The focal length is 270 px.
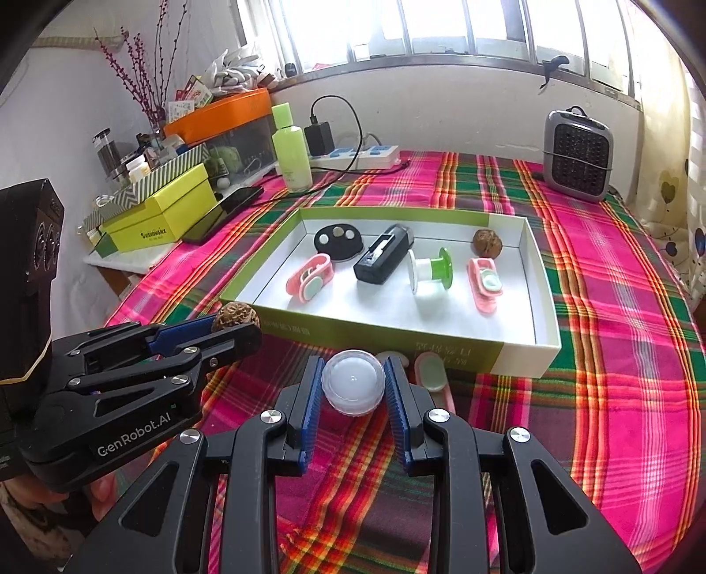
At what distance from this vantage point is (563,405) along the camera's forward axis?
0.400 ft

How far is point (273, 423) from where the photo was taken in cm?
7.4

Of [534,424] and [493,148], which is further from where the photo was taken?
[493,148]

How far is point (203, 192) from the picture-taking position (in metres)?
0.456

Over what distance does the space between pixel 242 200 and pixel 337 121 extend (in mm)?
345

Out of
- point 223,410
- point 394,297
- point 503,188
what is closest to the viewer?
point 223,410

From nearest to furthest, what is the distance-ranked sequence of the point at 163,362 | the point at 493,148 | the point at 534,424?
the point at 163,362
the point at 534,424
the point at 493,148

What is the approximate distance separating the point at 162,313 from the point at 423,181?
15.57 inches

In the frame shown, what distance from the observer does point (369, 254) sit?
0.228 meters

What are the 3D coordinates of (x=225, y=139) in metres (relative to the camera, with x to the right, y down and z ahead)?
(-0.288, -0.359, 0.500)

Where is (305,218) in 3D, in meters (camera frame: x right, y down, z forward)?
(-0.051, -0.088, 0.295)

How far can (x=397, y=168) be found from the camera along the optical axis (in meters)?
0.433

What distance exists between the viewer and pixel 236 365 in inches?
7.70

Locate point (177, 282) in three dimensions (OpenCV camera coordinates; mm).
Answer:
(-227, -18, 304)

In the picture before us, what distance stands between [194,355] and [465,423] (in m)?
0.112

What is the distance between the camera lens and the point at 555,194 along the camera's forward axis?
0.995ft

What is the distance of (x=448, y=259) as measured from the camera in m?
0.188

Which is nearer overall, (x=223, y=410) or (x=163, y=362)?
(x=163, y=362)

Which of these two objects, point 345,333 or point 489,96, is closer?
point 345,333

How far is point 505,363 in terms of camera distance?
0.137 meters

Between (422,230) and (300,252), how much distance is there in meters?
0.128

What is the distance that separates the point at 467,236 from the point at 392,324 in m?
0.123

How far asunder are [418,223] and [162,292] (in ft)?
1.063
